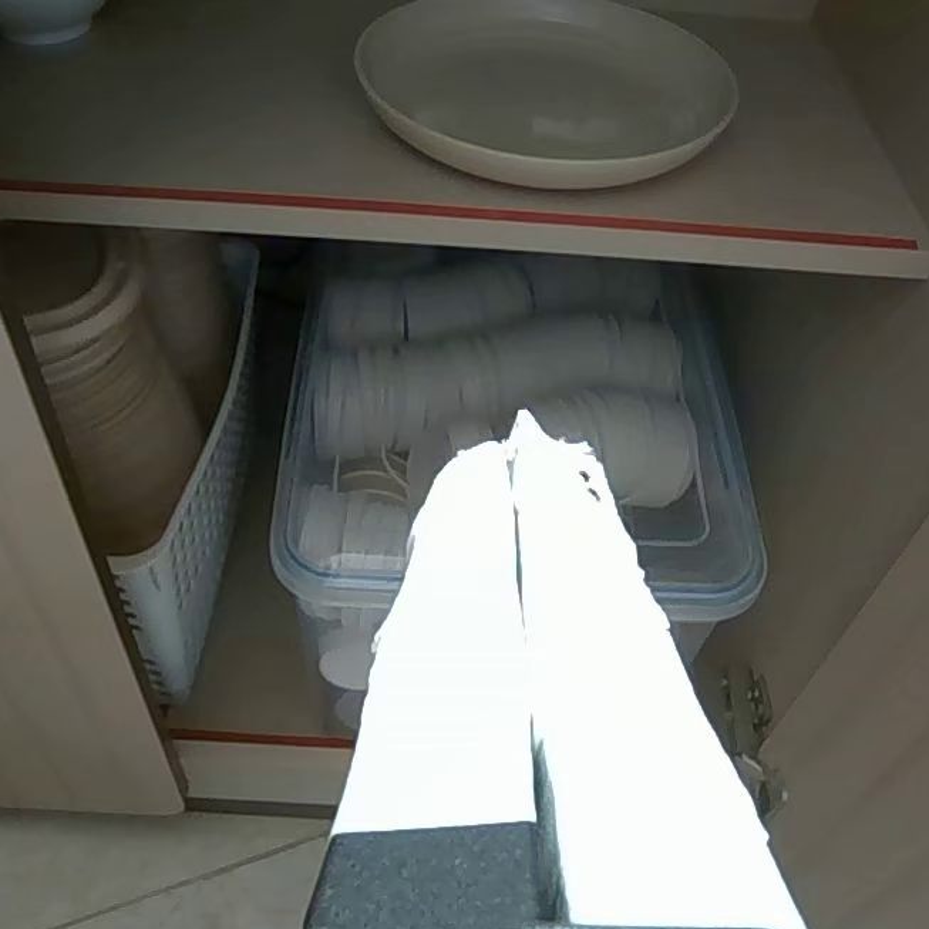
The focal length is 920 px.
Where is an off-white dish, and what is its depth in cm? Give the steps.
Location: (555, 94)
Opposite edges: (366, 94), (737, 94)
Apparent span = 737 − 366 = 371 px
Physical span ≈ 19.7 cm
Depth = focal length × physical span ÷ apparent span = 920 × 19.7 ÷ 371 = 48.9 cm
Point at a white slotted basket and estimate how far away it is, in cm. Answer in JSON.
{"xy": [170, 574], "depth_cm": 60.6}
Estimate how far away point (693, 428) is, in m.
0.658
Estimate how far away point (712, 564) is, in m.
0.550
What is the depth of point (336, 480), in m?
0.607
